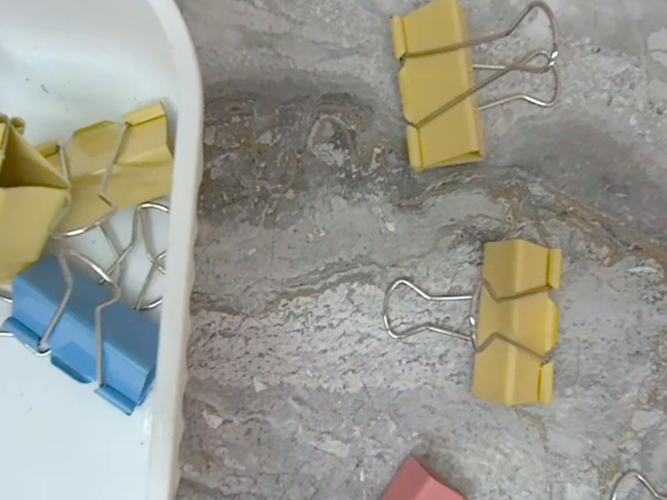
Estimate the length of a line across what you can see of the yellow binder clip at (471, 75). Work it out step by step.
Physical span ≈ 6.0 cm
Endpoints: (400, 86), (556, 64)
Span in the image = √((556 - 400)² + (86 - 64)²) = 158 px
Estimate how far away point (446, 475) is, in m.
0.227
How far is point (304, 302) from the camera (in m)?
0.228
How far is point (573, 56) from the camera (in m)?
0.235
